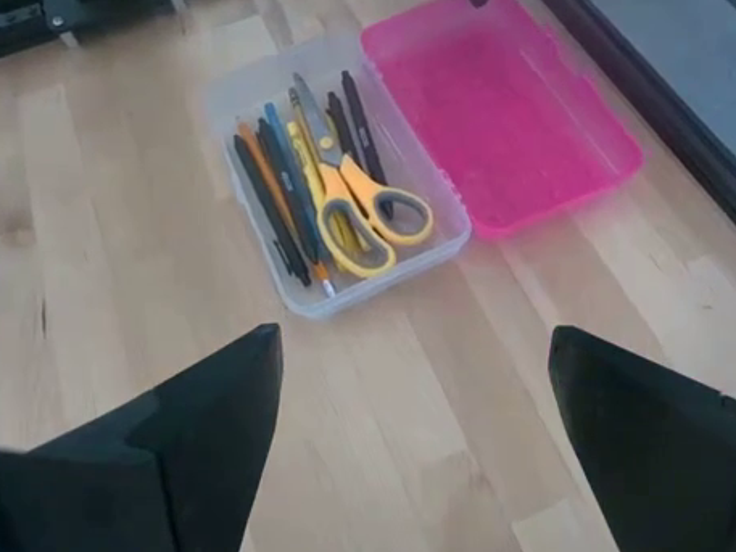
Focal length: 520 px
Q: Estimate the distance between the camera and the open box at (332, 287). Reply in plain English.
A: The camera is 14.4 inches from the open box at (332, 287).
Q: Which one is closer up, the point at (243, 301) or the point at (585, 420)? Reply in plain English.
A: The point at (585, 420), by the look of it.
Q: What's the z-distance of the yellow-handled scissors at (364, 206) from the camera? Reply in plain English.
A: 14.7 inches or so.
Q: Tell me how far it is between the yellow-handled scissors at (364, 206) and the point at (635, 134). Reply in plain English.
A: Best guess: 8.9 inches.
Q: From the point at (92, 433), how far is the open box at (332, 287)? Reply in plain English.
A: roughly 11.9 inches
